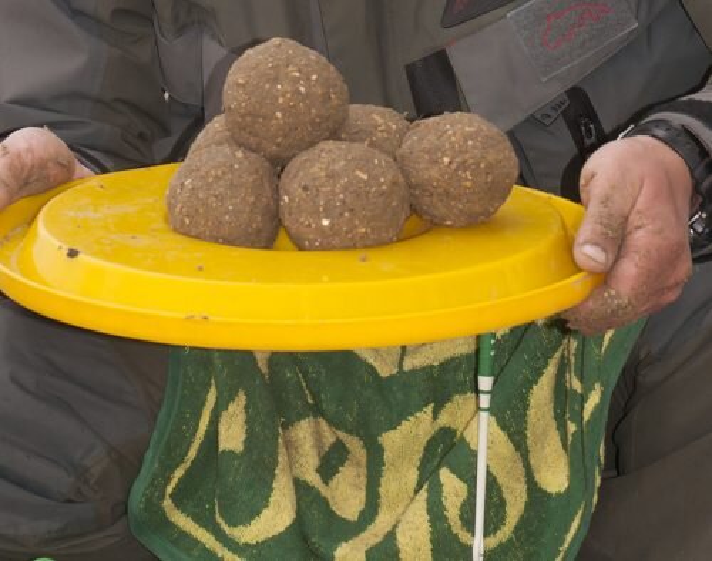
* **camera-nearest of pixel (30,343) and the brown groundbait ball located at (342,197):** The brown groundbait ball located at (342,197).
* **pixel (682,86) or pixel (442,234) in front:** Pixel (442,234).
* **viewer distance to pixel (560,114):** 123.6 cm.
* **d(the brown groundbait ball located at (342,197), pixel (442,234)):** 7.8 cm.
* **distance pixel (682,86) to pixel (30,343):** 54.8 cm.
